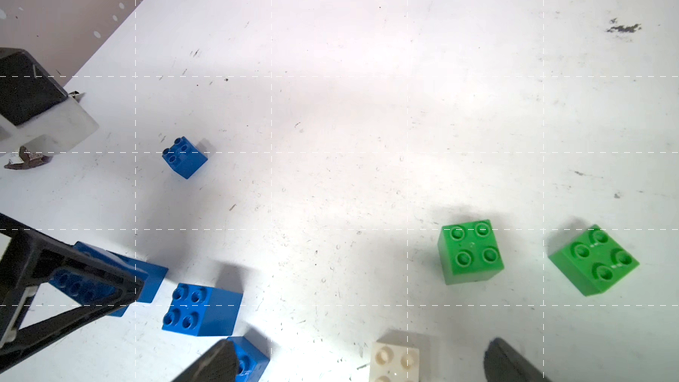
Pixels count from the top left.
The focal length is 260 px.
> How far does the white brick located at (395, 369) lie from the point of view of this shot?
about 0.163 meters
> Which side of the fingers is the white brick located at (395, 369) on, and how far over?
right: 0.021 meters
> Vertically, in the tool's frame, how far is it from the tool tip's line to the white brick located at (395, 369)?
down: 0.072 meters
